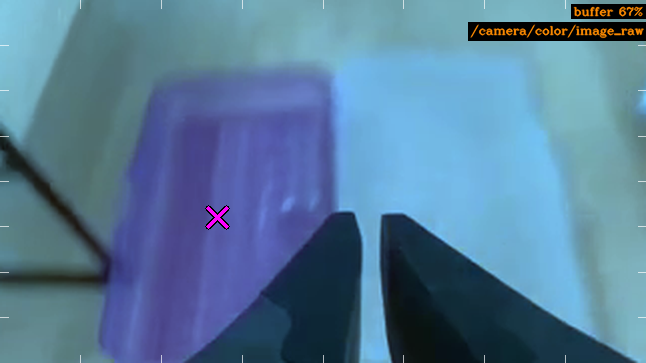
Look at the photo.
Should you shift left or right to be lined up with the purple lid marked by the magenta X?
Left, I think.
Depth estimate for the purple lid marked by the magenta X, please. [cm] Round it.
Looks like 43 centimetres.
